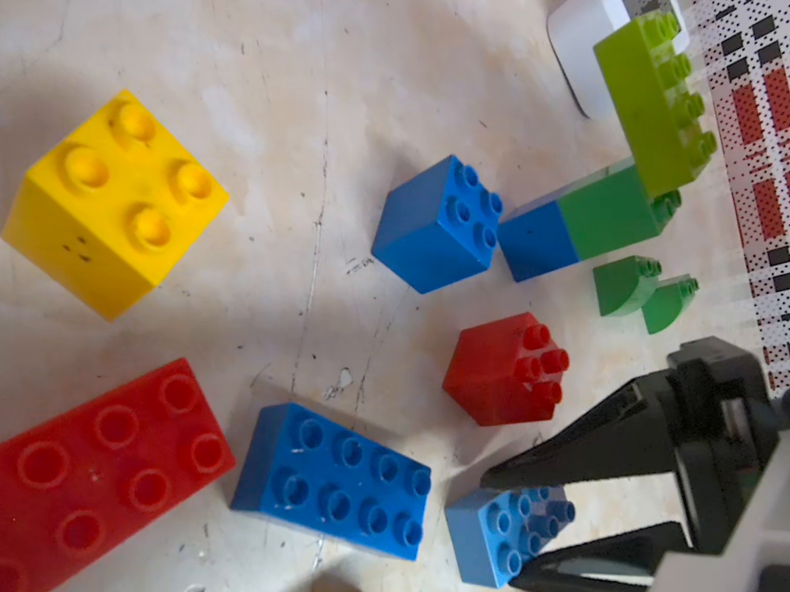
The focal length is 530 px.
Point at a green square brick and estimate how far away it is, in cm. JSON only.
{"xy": [645, 73], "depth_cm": 20.7}
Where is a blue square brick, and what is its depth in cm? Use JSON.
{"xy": [322, 478], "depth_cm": 16.3}
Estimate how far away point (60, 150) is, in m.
0.111
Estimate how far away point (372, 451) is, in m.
0.178
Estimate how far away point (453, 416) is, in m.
0.237
